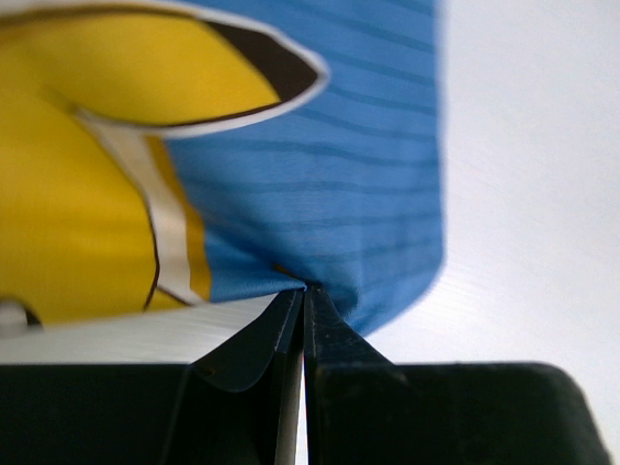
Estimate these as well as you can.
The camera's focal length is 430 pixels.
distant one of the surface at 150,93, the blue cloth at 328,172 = The blue cloth at 328,172.
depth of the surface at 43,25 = 12 centimeters.
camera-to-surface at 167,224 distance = 15 centimeters.
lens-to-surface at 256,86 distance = 16 centimeters.
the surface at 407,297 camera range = 21 centimeters.
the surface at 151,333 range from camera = 16 centimeters.
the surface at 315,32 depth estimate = 17 centimeters.
